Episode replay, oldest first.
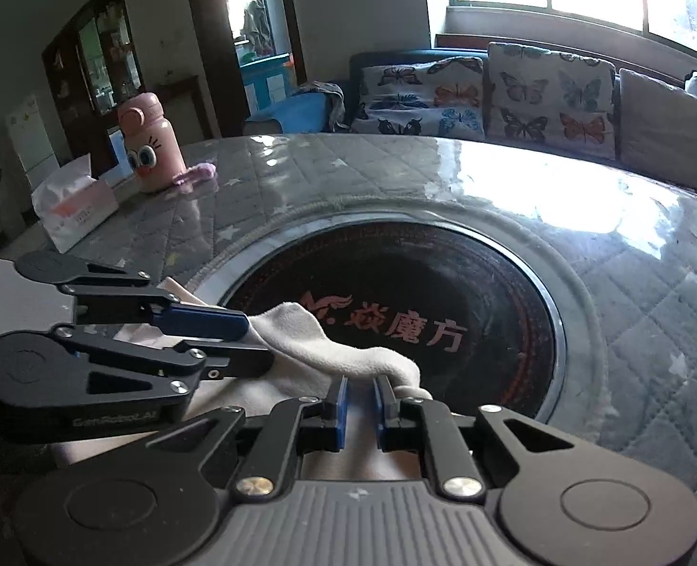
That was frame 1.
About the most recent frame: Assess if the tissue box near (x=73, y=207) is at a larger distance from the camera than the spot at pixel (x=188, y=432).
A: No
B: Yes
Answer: B
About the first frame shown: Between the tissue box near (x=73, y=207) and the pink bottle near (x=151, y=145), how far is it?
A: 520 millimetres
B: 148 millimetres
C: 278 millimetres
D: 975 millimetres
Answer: B
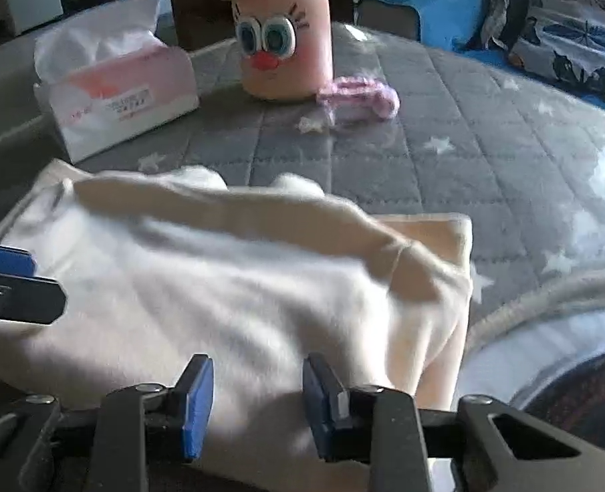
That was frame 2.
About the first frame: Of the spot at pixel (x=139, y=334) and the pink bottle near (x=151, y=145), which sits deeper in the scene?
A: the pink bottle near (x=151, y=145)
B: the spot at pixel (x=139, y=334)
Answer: A
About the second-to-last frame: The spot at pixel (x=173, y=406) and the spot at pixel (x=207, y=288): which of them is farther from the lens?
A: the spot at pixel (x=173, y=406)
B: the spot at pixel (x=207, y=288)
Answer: B
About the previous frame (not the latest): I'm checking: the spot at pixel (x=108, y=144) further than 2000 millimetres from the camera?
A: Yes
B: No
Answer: A
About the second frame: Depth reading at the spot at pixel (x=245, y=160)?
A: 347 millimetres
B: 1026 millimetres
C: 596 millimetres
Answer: A
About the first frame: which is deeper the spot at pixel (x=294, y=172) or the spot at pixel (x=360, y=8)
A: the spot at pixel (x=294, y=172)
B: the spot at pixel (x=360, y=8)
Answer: B
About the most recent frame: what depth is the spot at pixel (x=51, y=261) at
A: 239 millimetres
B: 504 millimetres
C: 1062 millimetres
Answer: A
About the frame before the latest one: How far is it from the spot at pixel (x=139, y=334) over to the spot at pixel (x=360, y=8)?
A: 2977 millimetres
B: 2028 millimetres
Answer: B
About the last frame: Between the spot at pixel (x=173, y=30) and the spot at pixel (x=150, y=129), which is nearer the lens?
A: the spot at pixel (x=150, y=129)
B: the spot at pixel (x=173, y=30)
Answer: A
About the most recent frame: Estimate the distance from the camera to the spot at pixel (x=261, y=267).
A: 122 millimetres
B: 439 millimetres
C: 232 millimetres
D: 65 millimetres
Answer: C
